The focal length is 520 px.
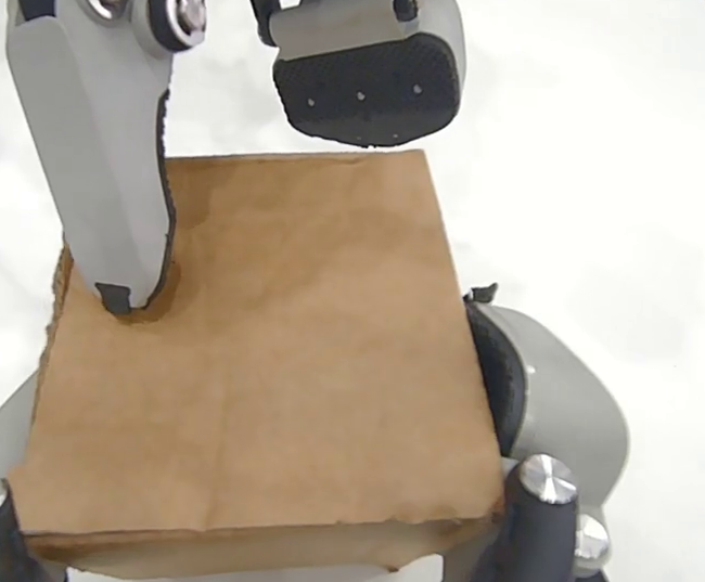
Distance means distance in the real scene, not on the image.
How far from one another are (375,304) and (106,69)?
2.31 inches

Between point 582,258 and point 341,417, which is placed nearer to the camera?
point 341,417

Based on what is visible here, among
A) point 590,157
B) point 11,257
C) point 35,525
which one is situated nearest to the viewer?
point 35,525

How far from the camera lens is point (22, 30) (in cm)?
7.4

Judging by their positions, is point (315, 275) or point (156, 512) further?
point (315, 275)

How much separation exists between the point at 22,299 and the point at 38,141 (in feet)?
0.415

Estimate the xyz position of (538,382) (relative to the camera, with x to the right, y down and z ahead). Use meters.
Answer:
(0.028, 0.015, 0.086)

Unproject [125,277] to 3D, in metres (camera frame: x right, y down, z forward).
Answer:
(-0.041, -0.002, 0.088)

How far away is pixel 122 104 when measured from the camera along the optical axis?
8.1cm

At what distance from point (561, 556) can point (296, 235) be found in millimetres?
69

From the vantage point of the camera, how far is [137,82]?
0.082m

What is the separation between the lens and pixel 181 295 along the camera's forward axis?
0.093 meters

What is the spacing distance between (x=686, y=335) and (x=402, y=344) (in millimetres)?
164

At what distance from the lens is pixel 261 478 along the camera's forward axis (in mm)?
77

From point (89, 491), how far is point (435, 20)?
0.139 metres

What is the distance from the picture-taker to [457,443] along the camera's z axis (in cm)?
8.4

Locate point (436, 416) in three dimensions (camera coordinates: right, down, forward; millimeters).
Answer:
(12, 21, 86)

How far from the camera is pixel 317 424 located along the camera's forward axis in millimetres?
83

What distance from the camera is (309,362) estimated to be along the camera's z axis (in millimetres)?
88

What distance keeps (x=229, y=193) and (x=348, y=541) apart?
7.0cm

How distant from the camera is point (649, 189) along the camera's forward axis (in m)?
0.252

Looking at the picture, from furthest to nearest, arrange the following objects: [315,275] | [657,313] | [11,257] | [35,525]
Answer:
[657,313]
[11,257]
[315,275]
[35,525]

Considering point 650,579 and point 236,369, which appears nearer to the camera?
point 236,369
